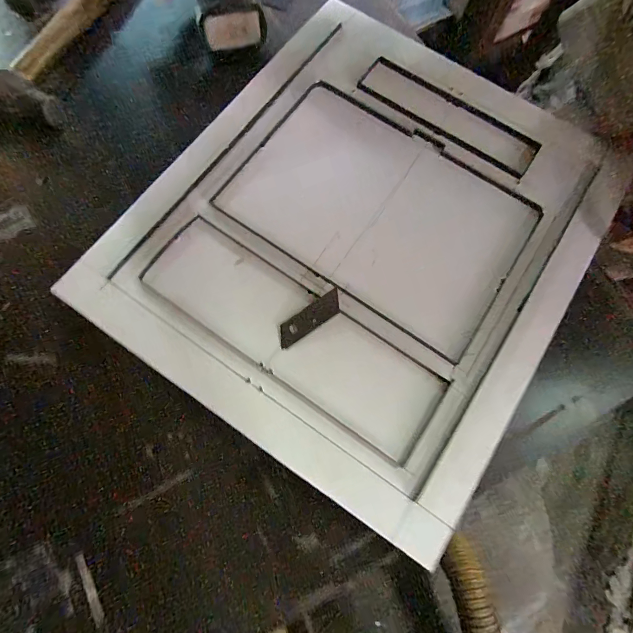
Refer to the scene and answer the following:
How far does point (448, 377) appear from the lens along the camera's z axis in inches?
9.96

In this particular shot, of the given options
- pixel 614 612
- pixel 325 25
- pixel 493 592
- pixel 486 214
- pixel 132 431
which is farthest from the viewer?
pixel 614 612

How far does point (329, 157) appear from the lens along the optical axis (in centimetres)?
30.3

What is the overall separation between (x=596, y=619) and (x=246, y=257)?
1167 mm

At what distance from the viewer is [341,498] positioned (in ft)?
0.750

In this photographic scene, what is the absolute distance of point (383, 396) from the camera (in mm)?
248

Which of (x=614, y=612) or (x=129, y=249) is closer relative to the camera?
(x=129, y=249)

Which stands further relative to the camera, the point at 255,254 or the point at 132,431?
the point at 132,431

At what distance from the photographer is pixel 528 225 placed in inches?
11.42

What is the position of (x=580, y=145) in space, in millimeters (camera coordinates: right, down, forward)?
(225, -145, 312)

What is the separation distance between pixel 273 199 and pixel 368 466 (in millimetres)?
210

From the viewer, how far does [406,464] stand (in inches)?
9.28

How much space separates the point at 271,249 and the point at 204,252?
50 millimetres

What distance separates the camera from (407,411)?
0.805 feet

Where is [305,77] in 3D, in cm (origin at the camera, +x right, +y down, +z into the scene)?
(-1.0, -21.0, 31.9)

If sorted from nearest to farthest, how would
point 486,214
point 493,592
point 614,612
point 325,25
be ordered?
point 486,214, point 325,25, point 493,592, point 614,612

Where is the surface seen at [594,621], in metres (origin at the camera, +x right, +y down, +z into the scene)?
(0.638, 0.703, 0.838)

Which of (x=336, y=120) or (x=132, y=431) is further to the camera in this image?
(x=132, y=431)

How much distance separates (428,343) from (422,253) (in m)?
0.071

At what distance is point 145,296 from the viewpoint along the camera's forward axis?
0.257 metres

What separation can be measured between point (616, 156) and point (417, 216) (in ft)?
0.600

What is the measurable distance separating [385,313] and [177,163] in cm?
20.2

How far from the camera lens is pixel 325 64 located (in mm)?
327
